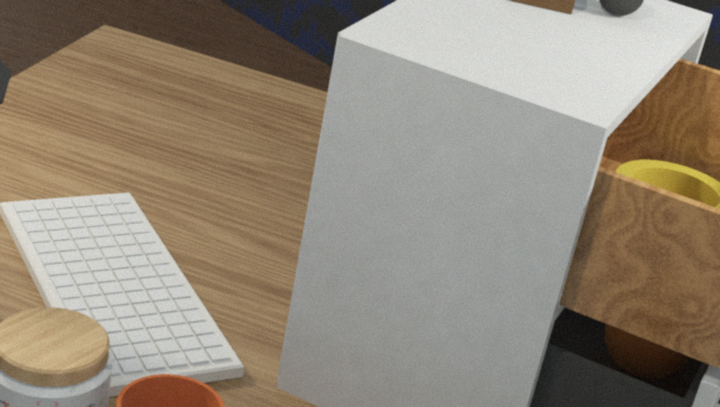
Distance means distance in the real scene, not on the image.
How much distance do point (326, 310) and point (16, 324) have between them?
0.245 meters

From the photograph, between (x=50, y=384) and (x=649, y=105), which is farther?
(x=649, y=105)

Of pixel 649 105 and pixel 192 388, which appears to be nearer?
pixel 192 388

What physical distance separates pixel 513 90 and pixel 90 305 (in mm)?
433

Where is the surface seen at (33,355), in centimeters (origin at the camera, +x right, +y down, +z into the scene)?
(-22.8, 10.6, 93.8)

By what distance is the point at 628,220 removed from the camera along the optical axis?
0.950 m

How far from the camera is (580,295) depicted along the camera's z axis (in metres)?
0.989

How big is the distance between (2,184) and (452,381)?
54.8cm

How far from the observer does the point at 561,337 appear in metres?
1.245

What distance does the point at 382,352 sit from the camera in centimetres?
106.4

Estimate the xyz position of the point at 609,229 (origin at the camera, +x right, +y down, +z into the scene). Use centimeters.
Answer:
(17.8, 1.8, 95.9)

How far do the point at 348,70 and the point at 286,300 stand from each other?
327 mm

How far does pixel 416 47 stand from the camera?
0.985m

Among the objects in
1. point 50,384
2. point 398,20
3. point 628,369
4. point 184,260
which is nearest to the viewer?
point 50,384

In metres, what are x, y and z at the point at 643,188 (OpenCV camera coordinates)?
(0.197, -0.010, 0.937)

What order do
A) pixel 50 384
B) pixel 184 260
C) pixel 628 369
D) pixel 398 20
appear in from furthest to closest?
pixel 184 260, pixel 628 369, pixel 398 20, pixel 50 384

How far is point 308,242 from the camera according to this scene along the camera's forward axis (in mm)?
1057

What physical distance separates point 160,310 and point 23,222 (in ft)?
0.608

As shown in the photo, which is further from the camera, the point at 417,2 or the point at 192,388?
the point at 417,2

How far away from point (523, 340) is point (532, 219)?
9.9 cm

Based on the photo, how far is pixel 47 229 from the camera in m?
1.252

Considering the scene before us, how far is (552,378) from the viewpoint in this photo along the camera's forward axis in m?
1.025

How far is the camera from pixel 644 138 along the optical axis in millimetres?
1220
